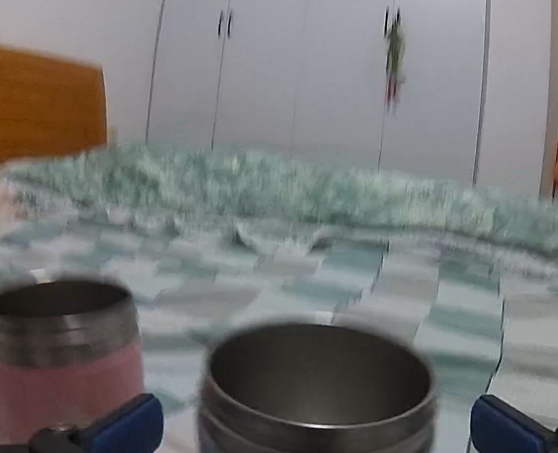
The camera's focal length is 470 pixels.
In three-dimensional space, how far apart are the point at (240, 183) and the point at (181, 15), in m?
Just about 1.73 m.
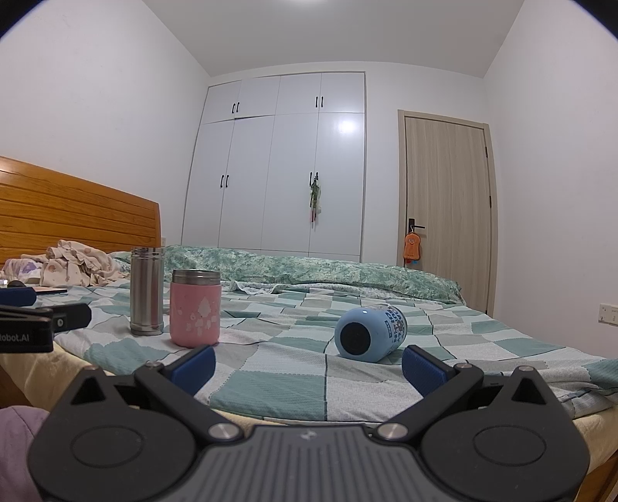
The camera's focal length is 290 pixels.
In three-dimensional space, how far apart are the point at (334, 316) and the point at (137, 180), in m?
Just about 2.11 m.
